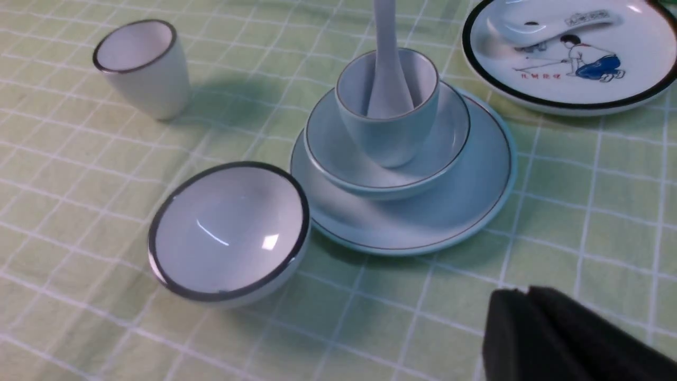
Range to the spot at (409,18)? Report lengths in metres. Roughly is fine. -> It's roughly 0.54 m from the lens.
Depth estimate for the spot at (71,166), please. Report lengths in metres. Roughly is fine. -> 0.47 m from the camera.
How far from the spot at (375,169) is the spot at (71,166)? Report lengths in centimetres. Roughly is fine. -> They're about 30 cm apart.
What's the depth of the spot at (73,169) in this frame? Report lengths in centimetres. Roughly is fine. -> 47 cm.
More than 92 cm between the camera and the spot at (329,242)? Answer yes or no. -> no
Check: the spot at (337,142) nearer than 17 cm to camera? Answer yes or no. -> no
